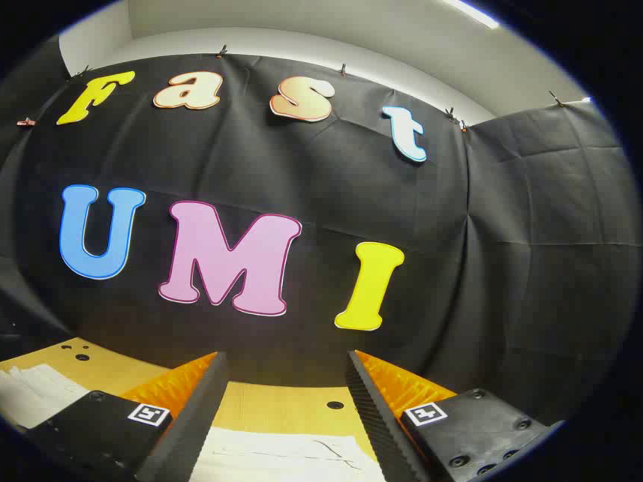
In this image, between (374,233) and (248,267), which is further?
(374,233)

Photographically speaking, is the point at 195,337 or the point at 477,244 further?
the point at 477,244

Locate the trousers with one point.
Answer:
(280,467)

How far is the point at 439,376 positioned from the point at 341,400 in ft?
1.291

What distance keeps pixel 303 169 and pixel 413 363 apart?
0.899 metres

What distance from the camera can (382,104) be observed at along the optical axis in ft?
2.869

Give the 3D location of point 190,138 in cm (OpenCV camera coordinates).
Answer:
(-37.3, -35.9, 58.0)

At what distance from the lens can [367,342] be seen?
0.736m

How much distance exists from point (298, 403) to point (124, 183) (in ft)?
3.045

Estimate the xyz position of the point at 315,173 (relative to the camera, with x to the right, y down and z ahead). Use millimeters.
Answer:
(-13, -233, 706)

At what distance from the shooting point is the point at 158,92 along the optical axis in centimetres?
53.3

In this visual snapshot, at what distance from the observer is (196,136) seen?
58.7 cm

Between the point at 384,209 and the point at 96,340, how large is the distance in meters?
1.133

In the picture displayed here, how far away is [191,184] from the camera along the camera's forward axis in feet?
1.914

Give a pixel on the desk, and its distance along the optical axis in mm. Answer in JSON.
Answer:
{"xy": [280, 407], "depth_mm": 537}

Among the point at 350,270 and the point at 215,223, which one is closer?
the point at 215,223

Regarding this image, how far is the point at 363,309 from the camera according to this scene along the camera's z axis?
28.42 inches

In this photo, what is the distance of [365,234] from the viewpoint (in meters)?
0.742

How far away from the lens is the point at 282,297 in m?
0.650
